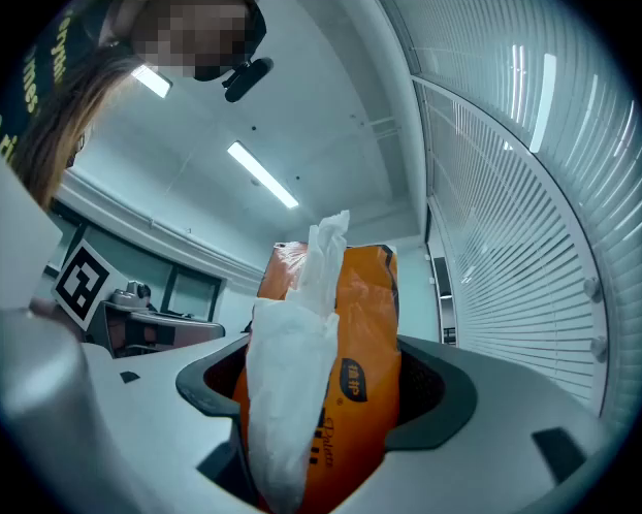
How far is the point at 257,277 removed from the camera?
317.7 centimetres

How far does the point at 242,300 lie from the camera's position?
291.7 centimetres

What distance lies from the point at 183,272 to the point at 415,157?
376.6 centimetres

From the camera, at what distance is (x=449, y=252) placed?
103.9cm

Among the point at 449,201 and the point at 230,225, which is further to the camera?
the point at 230,225

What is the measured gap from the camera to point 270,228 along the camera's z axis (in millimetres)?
3686

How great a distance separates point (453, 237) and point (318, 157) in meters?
2.152

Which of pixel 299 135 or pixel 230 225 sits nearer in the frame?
pixel 299 135

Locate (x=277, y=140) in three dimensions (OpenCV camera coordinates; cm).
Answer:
(-63.6, -169.6, 192.8)

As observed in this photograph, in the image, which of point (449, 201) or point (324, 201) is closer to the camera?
point (449, 201)

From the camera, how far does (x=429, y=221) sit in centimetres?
170.8

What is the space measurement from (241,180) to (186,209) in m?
1.059

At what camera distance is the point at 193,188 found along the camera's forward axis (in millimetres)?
2115

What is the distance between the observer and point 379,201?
9.751ft

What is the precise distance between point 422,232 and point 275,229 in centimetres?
319.5

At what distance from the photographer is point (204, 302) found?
8.126ft

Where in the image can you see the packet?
(346,376)

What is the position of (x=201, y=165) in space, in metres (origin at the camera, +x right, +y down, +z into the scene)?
(-2.029, -1.566, 2.053)
